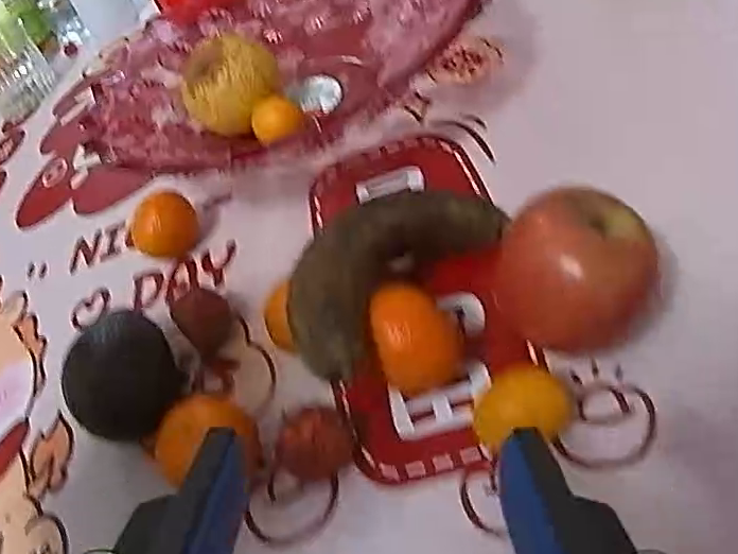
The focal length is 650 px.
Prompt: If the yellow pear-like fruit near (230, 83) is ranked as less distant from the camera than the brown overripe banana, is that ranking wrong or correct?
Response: Wrong.

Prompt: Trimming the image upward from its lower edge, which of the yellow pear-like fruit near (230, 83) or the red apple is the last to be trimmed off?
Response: The yellow pear-like fruit.

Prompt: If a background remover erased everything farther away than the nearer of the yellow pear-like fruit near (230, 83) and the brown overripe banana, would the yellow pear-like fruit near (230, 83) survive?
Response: No.

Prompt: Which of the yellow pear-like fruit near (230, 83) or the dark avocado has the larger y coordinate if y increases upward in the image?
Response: The yellow pear-like fruit.

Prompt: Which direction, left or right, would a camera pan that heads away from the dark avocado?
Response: Right.

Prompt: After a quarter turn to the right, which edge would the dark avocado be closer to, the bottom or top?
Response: Top.

